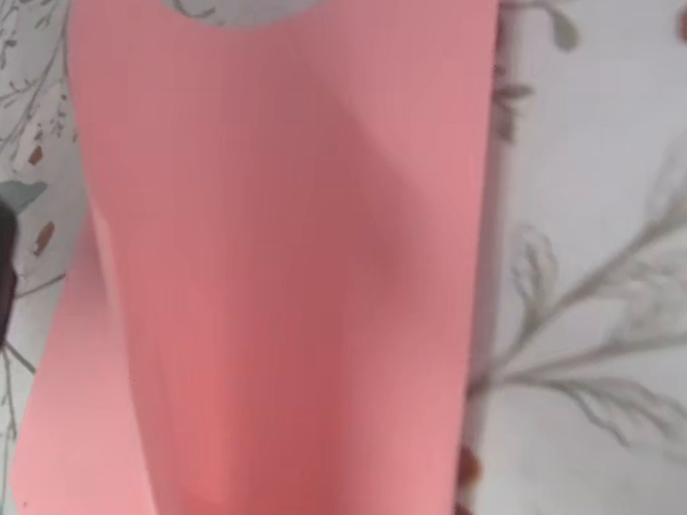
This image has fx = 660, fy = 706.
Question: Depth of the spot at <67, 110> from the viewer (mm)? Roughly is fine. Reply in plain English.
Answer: Somewhere near 181 millimeters.

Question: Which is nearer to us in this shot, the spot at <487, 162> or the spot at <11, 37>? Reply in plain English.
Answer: The spot at <487, 162> is nearer the lens.

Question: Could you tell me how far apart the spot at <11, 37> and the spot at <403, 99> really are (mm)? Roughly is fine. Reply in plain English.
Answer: approx 158 millimeters

